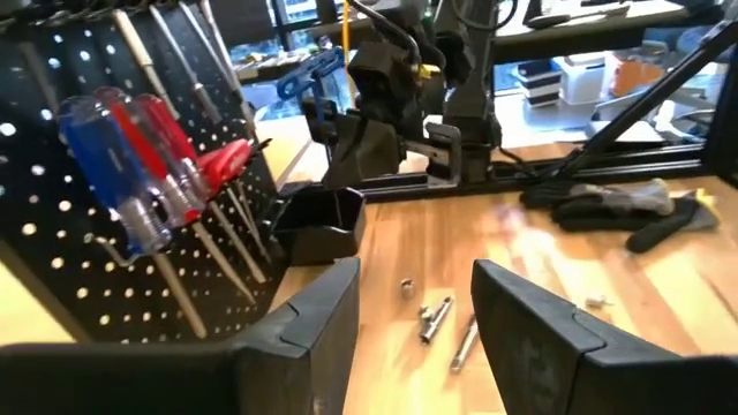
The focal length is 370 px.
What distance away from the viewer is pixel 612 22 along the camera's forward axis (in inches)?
28.54

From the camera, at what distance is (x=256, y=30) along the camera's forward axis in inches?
124.47

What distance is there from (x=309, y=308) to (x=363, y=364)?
360 mm

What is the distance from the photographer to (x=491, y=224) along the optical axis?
0.573 metres

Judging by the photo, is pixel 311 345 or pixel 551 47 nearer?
pixel 311 345

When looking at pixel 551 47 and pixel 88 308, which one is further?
pixel 551 47

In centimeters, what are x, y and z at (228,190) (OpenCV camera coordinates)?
(-14.2, -2.0, 36.8)

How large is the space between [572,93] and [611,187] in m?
2.549

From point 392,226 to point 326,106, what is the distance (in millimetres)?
265

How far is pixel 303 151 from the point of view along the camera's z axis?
102.4 cm

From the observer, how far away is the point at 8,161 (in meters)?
0.204

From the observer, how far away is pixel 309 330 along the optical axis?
65 millimetres

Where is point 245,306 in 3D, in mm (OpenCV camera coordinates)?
(-142, 106, 417)

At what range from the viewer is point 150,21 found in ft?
0.973

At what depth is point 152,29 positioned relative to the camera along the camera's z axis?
0.302 meters

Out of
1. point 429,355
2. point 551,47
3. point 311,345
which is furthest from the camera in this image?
point 551,47

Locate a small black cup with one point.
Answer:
(317, 219)

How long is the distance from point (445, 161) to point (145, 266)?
27.2 centimetres
